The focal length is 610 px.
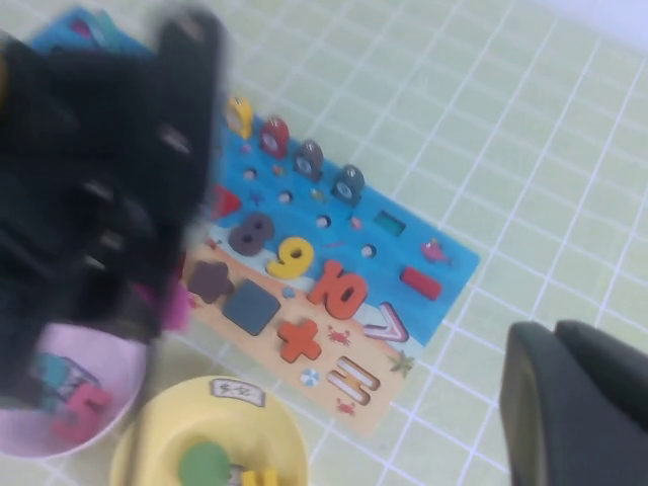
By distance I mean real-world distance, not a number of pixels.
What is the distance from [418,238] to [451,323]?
0.246 feet

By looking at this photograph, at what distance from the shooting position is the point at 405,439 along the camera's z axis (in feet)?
1.431

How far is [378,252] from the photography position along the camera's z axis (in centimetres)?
49.6

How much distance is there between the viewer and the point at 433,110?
1.873 ft

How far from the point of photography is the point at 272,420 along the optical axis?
0.413 m

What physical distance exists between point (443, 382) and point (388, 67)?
1.007 feet

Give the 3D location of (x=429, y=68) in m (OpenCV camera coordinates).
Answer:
(0.110, -0.176, 0.593)

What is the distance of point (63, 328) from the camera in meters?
0.451

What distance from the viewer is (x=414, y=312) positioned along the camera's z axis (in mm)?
476

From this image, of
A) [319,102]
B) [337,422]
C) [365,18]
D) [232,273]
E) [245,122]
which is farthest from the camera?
[365,18]

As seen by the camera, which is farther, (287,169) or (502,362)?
(287,169)

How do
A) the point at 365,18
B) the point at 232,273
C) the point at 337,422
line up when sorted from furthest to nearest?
the point at 365,18, the point at 232,273, the point at 337,422

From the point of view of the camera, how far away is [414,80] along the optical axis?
0.586 metres

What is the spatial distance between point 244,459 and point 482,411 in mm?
174

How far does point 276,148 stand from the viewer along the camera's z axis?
0.519 m

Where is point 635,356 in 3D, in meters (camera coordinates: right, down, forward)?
(0.047, 0.016, 0.091)

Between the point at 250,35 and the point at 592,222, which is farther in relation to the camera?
the point at 250,35

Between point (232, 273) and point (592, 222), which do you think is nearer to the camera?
point (232, 273)

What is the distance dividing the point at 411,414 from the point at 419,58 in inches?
13.57

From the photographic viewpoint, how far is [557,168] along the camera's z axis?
550mm

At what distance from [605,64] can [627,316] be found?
0.268 m

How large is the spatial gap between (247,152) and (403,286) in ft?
0.579

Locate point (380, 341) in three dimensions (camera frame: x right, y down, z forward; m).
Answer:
(0.049, 0.070, 0.464)
